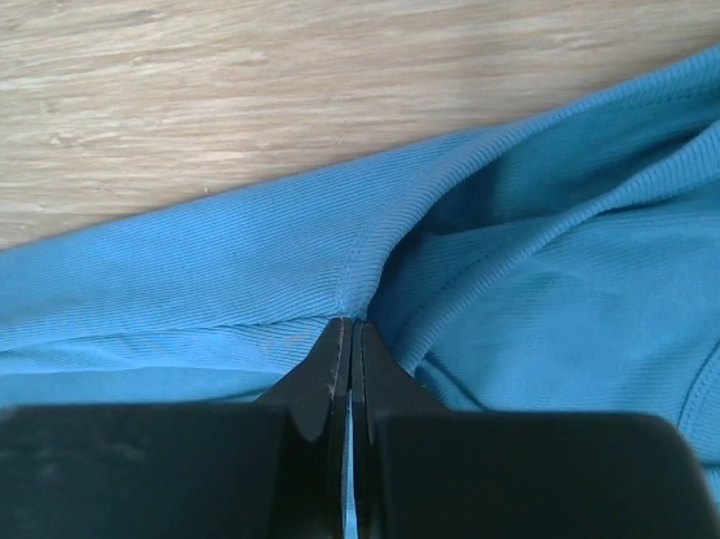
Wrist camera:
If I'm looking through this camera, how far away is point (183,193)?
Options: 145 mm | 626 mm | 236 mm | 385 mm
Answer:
236 mm
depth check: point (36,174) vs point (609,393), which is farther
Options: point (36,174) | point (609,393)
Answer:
point (36,174)
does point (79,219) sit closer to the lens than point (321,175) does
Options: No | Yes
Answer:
No
